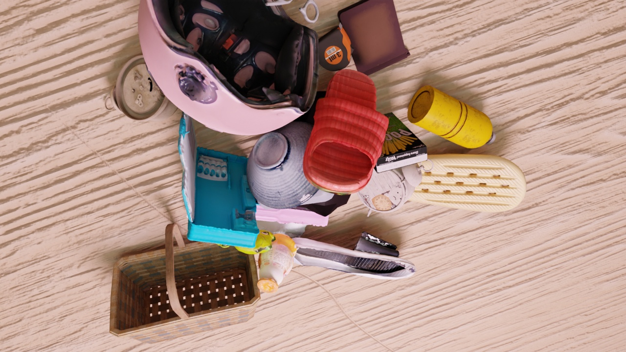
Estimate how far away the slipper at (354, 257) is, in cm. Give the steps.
Edge pixels: (296, 246), (415, 268)
Actual size across the view ≈ 23.7 cm
Size in the image = √((415 − 296)² + (268 − 246)²) = 121 px
Focal length ≈ 450 px
Distance = focal length × actual size ÷ size in the image = 450 × 23.7 ÷ 121 = 88.1 cm
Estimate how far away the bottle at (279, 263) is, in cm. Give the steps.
Edge pixels: (291, 238), (258, 287)
Actual size across the view ≈ 10.5 cm
Size in the image = √((291 − 258)² + (287 − 238)²) = 59 px
Distance = focal length × actual size ÷ size in the image = 450 × 10.5 ÷ 59 = 80.1 cm
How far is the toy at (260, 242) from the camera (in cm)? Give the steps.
Edge pixels: (222, 247), (269, 231)
Actual size across the view ≈ 8.5 cm
Size in the image = √((269 − 222)² + (247 − 231)²) = 50 px
Distance = focal length × actual size ÷ size in the image = 450 × 8.5 ÷ 50 = 76.5 cm
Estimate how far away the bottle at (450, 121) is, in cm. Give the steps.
Edge pixels: (410, 100), (493, 141)
Actual size across the view ≈ 16.3 cm
Size in the image = √((493 − 410)² + (141 − 100)²) = 93 px
Distance = focal length × actual size ÷ size in the image = 450 × 16.3 ÷ 93 = 78.9 cm
